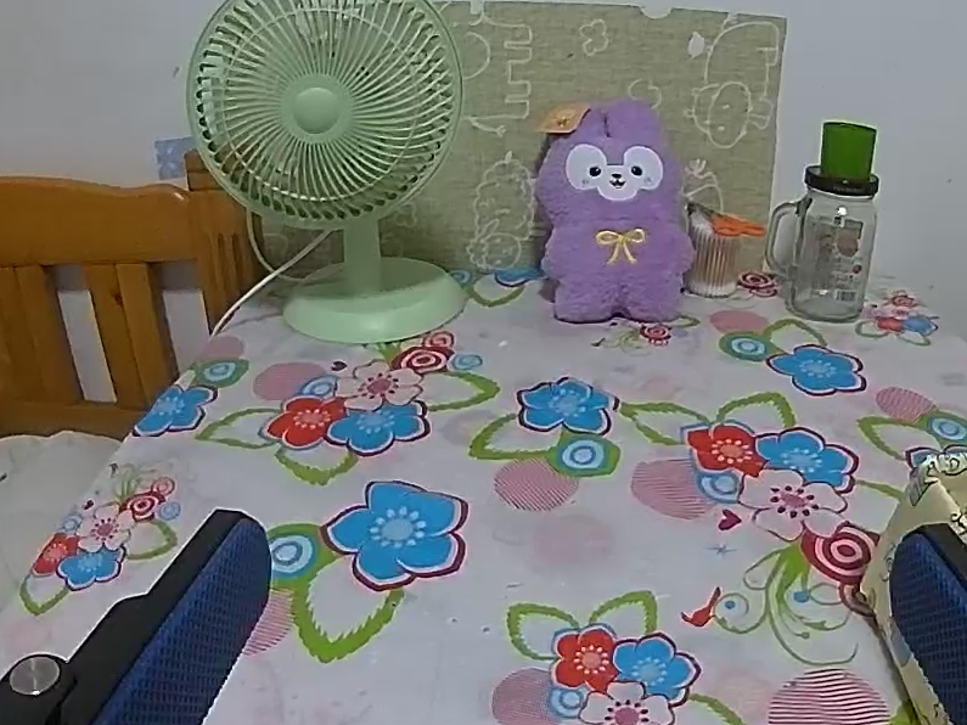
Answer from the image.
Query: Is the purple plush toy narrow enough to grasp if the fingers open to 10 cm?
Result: no
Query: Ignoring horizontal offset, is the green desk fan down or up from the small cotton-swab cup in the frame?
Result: up
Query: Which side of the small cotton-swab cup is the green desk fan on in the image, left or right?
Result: left
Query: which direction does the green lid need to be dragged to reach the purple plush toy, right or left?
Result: left
